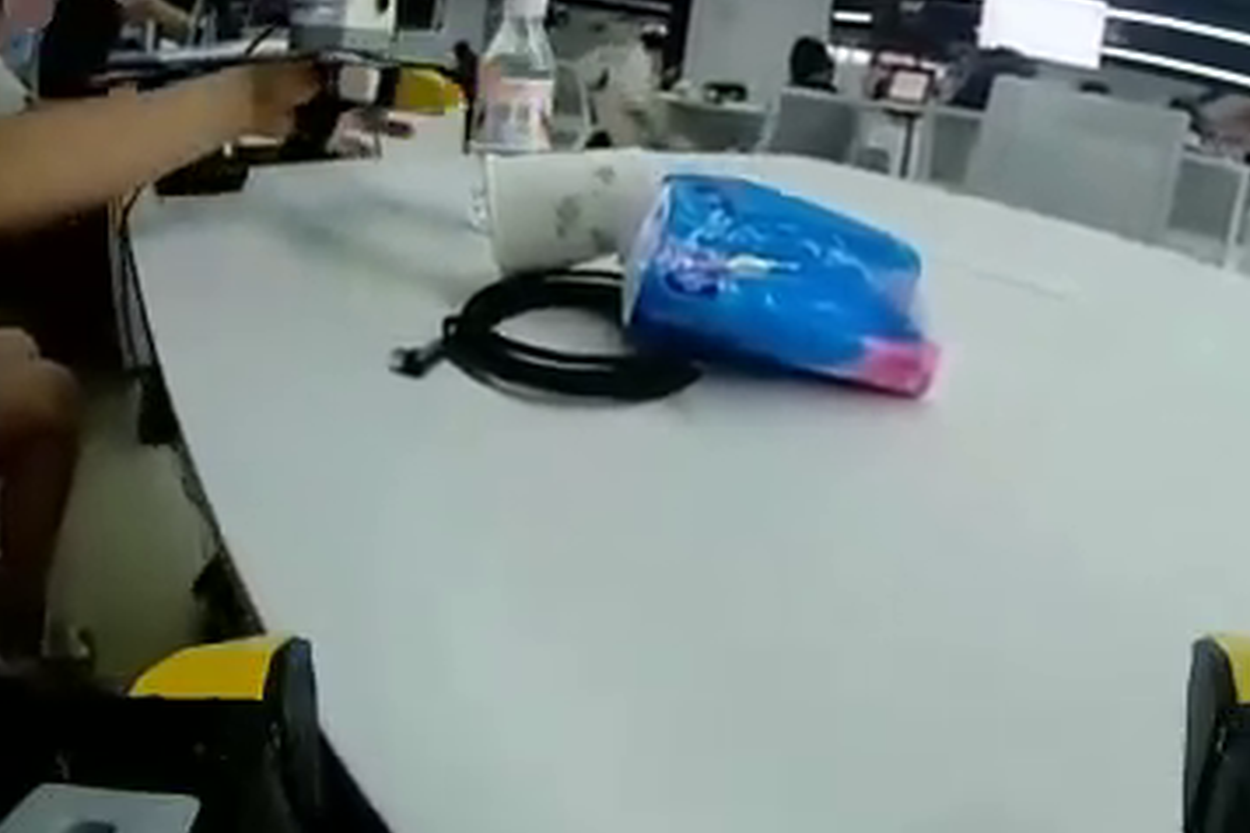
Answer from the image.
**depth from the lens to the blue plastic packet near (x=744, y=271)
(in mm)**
That's 314 mm.

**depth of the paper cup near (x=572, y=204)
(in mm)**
That's 369 mm.

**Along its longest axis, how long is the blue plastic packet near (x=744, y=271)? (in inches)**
Somewhere around 5.0 in.

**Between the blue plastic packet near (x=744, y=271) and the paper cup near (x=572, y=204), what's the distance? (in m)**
roughly 0.110 m

